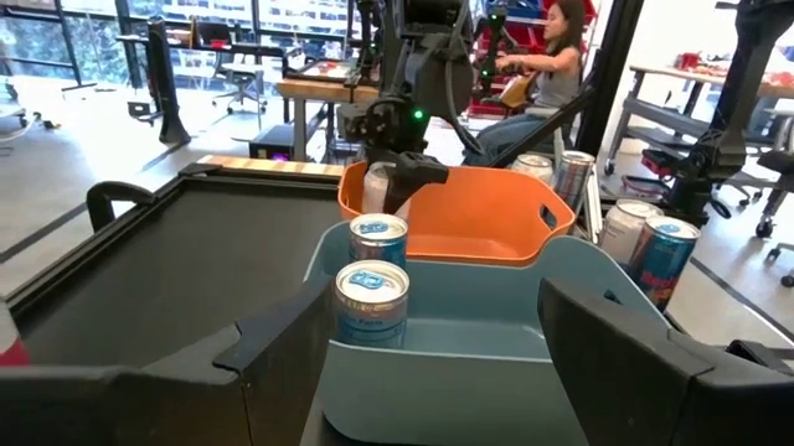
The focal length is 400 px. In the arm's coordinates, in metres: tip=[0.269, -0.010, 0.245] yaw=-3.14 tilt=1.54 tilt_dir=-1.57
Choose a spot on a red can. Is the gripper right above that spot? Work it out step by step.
Red can: at (13, 351)
Where the gripper would land: below the picture
Error right in the picture ≈ -0.296 m
Error up in the picture ≈ 0.149 m
Picture right, in the arm's axes = (cos(yaw), sin(yaw)) = (cos(-3.14), sin(-3.14)) = (-1.000, -0.002)
Picture up, in the arm's axes = (-sin(yaw), cos(yaw)) = (0.002, -1.000)
Move = error right × picture right + error up × picture up = -0.296 × (-1.000, -0.002) + 0.149 × (0.002, -1.000) = (0.296, -0.148) m
New position = tip + move = (0.269, -0.010) + (0.296, -0.148) = (0.565, -0.158) m
Length of the move = √(0.296² + (-0.148)²) = 0.331 m
Lined up (within 0.02 m)? 0.331 ≥ 0.02, so no
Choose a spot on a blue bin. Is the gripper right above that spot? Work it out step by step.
Blue bin: at (464, 389)
Where the gripper would land: below the picture
Error right in the picture ≈ 0.041 m
Error up in the picture ≈ 0.118 m
Picture right, in the arm's axes = (cos(yaw), sin(yaw)) = (cos(-3.14), sin(-3.14)) = (-1.000, -0.002)
Picture up, in the arm's axes = (-sin(yaw), cos(yaw)) = (0.002, -1.000)
Move = error right × picture right + error up × picture up = 0.041 × (-1.000, -0.002) + 0.118 × (0.002, -1.000) = (-0.041, -0.118) m
New position = tip + move = (0.269, -0.010) + (-0.041, -0.118) = (0.228, -0.128) m
Length of the move = √((-0.041)² + (-0.118)²) = 0.125 m
Lined up (within 0.02 m)? 0.125 ≥ 0.02, so no
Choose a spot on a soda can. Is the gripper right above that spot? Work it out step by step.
Soda can: at (668, 234)
Where the gripper would land: below the picture
Error right in the picture ≈ 0.278 m
Error up in the picture ≈ 0.298 m
Picture right, in the arm's axes = (cos(yaw), sin(yaw)) = (cos(-3.14), sin(-3.14)) = (-1.000, -0.002)
Picture up, in the arm's axes = (-sin(yaw), cos(yaw)) = (0.002, -1.000)
Move = error right × picture right + error up × picture up = 0.278 × (-1.000, -0.002) + 0.298 × (0.002, -1.000) = (-0.277, -0.299) m
New position = tip + move = (0.269, -0.010) + (-0.277, -0.299) = (-0.008, -0.309) m
Length of the move = √((-0.277)² + (-0.299)²) = 0.408 m
Lined up (within 0.02 m)? 0.408 ≥ 0.02, so no
